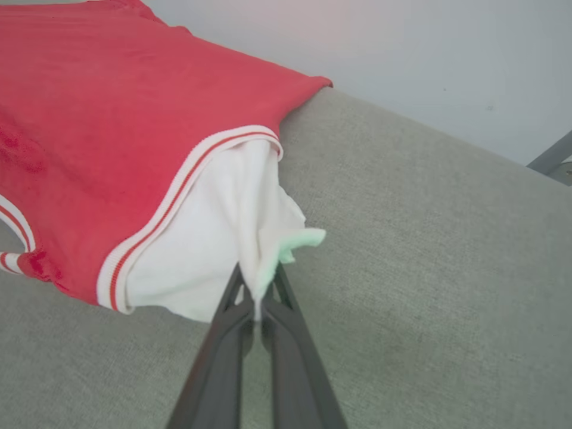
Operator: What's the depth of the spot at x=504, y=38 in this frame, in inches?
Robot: Approx. 14.2 in.
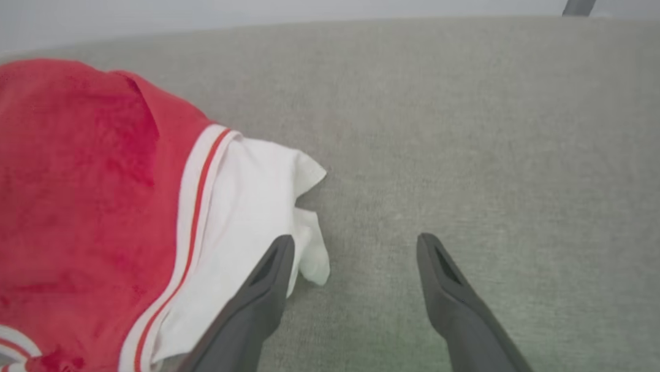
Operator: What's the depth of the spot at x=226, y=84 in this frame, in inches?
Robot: Approx. 11.1 in.
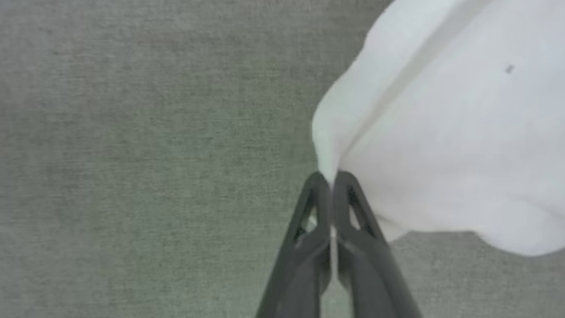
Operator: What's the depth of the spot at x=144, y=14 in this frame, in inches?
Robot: Approx. 5.5 in.
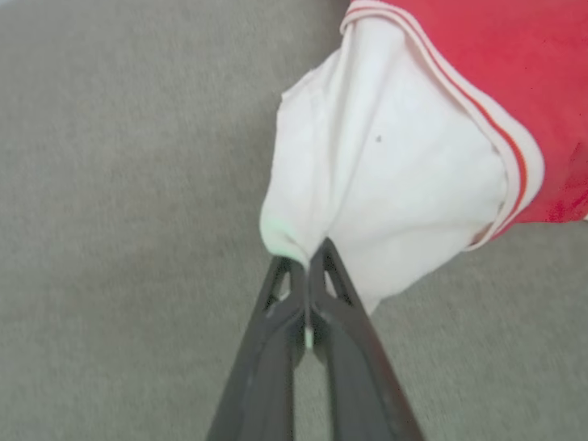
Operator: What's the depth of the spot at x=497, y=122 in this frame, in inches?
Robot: Approx. 6.1 in.
